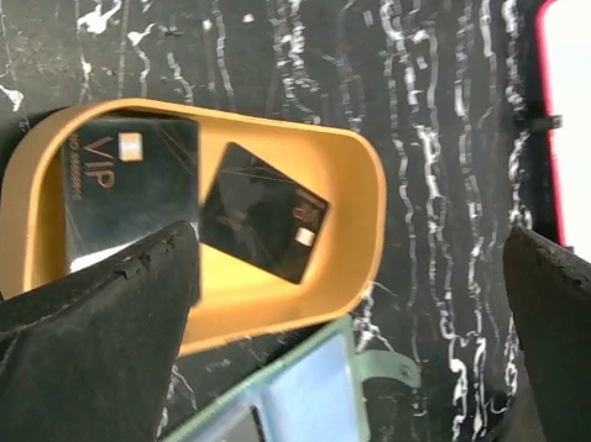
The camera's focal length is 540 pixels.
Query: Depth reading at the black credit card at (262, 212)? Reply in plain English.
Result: The photo places the black credit card at (262, 212) at a depth of 29.5 centimeters.
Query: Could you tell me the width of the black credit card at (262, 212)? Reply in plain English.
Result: The black credit card at (262, 212) is approximately 5.2 centimeters in width.
